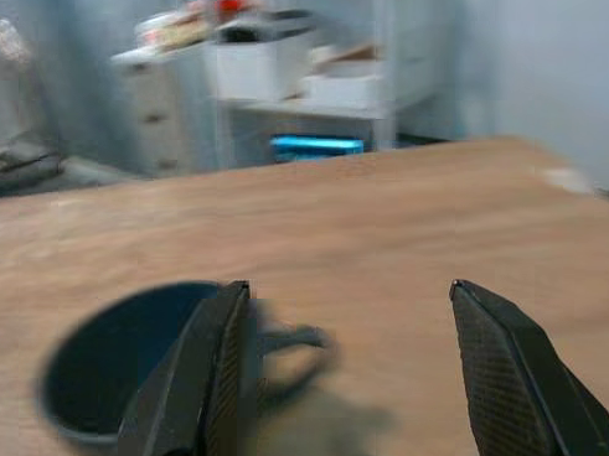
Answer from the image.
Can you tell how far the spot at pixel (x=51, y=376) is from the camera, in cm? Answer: roughly 19.2 cm
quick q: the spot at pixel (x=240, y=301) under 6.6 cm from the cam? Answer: no
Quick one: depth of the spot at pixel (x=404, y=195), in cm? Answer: roughly 45.3 cm
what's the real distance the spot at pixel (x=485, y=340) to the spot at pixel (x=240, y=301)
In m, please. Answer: roughly 0.045 m
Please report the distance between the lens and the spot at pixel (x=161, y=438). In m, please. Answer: roughly 0.065 m
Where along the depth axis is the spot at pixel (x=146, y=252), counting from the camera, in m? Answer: roughly 0.421 m
